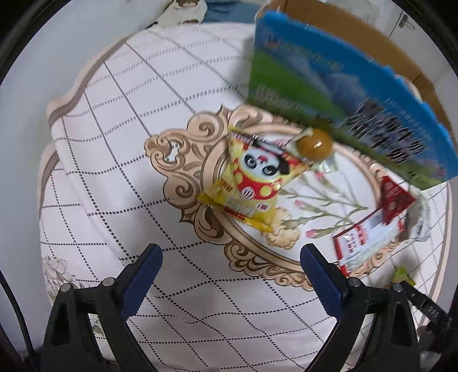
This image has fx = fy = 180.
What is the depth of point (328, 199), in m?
0.172
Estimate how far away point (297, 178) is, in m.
0.176
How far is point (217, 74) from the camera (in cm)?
18.5
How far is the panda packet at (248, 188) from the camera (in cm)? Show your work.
Physical size ≈ 8.4 cm
Opposite edges: (235, 217), (271, 143)
Apparent size = sqrt((271 - 235)^2 + (217 - 143)^2) = 82 px
Distance = focal length * physical size / apparent size = 180 * 8.4 / 82 = 18.4 cm
